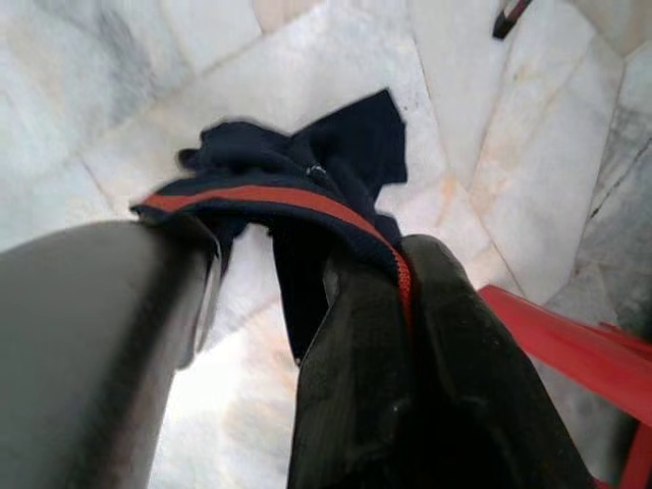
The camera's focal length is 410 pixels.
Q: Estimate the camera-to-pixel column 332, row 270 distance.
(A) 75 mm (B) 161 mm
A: A
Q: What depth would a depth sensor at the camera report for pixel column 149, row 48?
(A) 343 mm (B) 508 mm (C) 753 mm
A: B
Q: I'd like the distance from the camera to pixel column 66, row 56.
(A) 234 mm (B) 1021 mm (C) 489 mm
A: C
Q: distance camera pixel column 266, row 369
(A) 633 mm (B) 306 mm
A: A
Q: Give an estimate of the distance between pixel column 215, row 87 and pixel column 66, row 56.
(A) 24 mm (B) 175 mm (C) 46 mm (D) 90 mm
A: B
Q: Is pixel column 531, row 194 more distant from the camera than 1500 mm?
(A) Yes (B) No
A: B
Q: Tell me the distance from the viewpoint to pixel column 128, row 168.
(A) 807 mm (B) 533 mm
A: B
